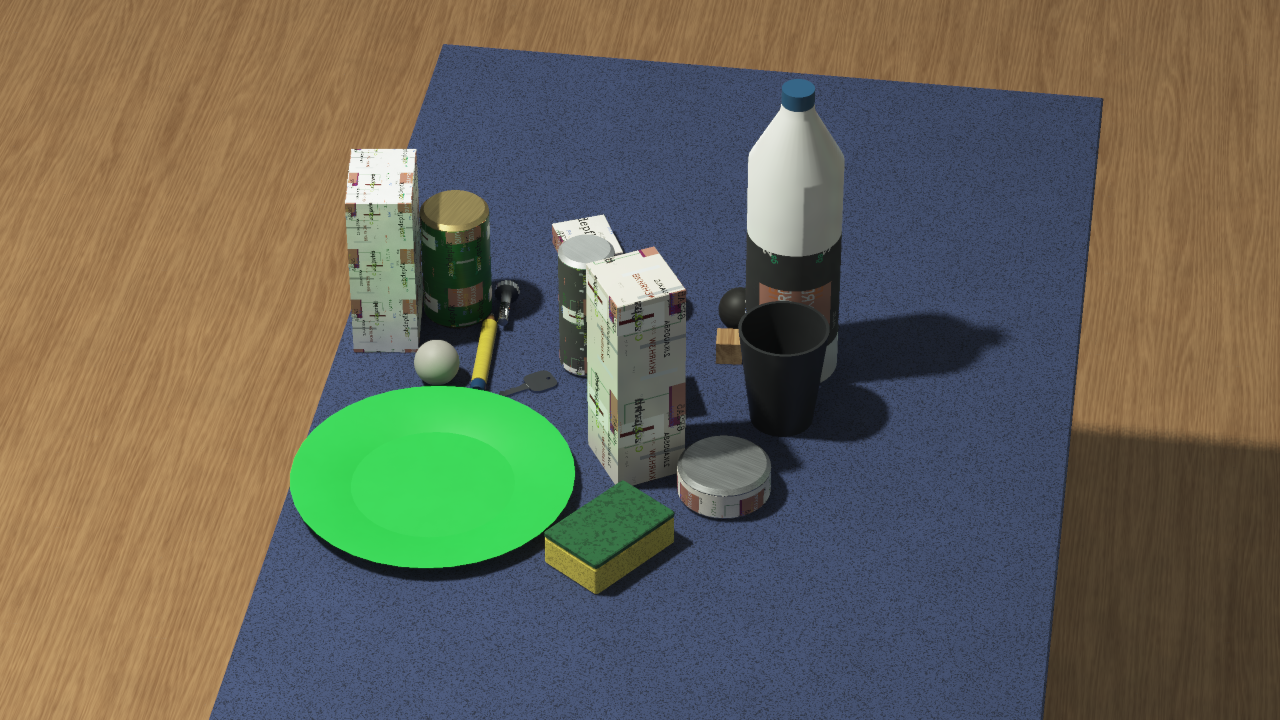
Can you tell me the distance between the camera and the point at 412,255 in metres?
3.577

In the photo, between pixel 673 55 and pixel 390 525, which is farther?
pixel 673 55

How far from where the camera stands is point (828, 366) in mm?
3609

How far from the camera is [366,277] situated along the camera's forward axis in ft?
11.790

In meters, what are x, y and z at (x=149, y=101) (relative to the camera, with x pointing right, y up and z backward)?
(-0.659, 0.347, -5.138)

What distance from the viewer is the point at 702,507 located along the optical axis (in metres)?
3.447

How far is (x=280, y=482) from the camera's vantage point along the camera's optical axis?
4507 mm

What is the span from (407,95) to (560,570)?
1852 millimetres

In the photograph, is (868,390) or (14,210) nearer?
(868,390)

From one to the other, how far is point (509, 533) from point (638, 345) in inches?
8.09

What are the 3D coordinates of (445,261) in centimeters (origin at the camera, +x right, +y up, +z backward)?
(-18.4, 9.3, -362.6)

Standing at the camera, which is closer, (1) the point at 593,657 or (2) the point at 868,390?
(1) the point at 593,657

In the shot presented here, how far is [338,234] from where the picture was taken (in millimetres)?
4898

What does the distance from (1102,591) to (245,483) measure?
1.010m

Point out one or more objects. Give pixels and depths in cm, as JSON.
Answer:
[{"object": "key", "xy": [534, 384], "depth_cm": 360.5}, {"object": "box", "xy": [384, 250], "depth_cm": 357.4}]

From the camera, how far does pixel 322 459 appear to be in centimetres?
350.4

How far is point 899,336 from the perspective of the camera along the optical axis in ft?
12.033

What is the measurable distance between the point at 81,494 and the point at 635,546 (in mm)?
1285
